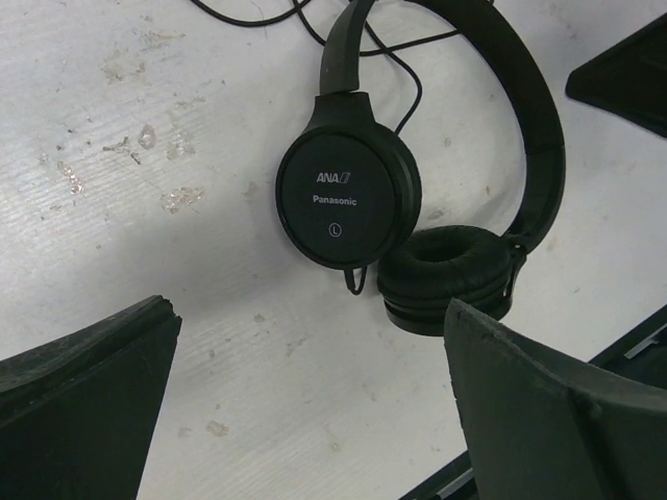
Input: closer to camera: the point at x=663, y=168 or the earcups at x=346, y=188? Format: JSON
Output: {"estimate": "earcups at x=346, y=188"}
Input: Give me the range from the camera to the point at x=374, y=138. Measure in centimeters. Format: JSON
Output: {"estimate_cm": 19}
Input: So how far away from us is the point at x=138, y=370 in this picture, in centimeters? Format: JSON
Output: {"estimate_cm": 12}
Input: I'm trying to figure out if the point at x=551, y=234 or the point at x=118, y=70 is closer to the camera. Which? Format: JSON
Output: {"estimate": "point at x=118, y=70"}
